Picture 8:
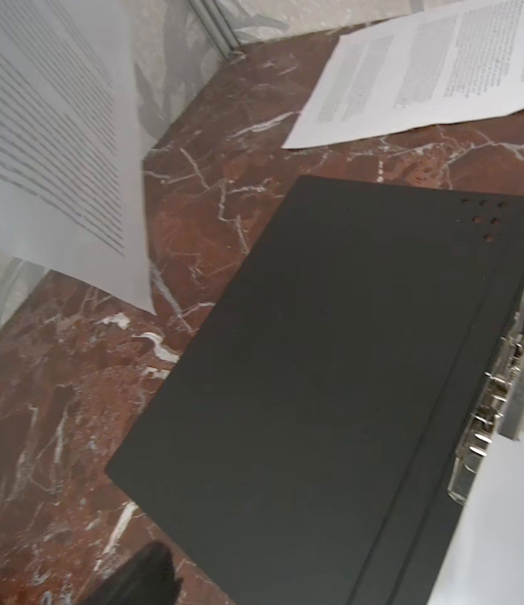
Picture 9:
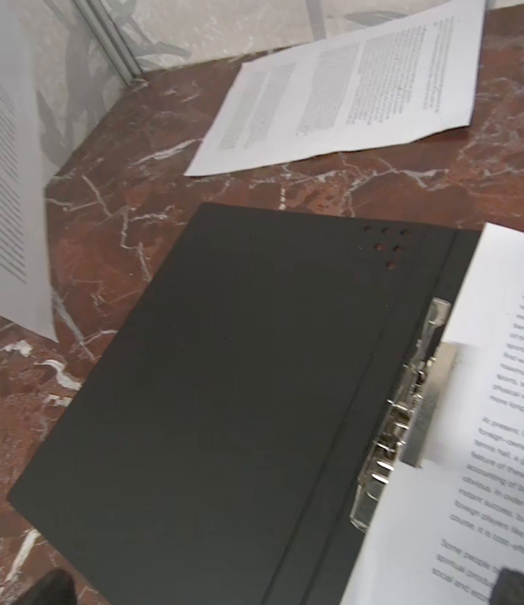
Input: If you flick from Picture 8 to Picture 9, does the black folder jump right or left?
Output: Left.
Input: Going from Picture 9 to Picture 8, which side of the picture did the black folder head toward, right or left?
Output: Right.
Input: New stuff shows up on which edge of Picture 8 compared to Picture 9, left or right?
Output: Left.
